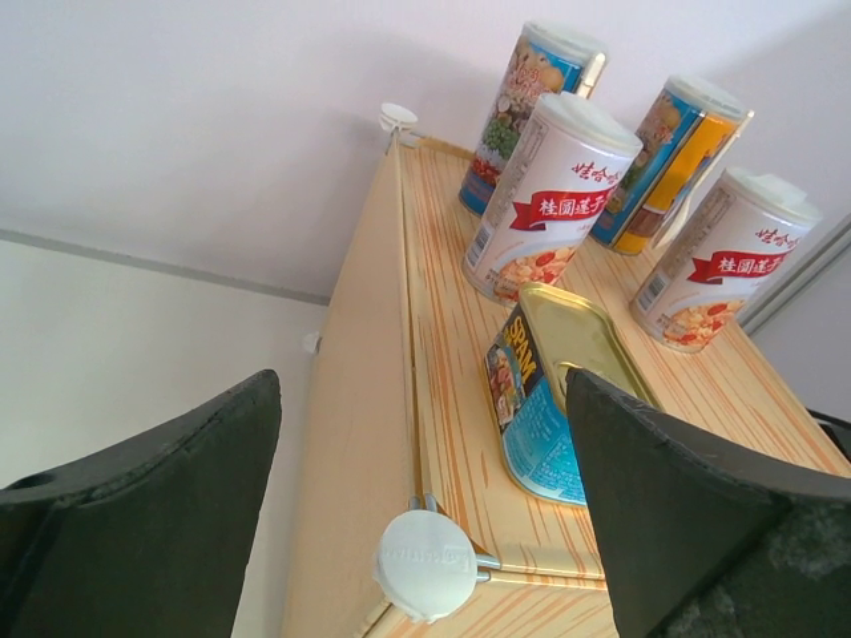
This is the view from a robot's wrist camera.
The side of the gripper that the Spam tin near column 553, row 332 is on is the right.
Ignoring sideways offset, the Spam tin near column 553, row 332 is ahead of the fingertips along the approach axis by 2.6 in.
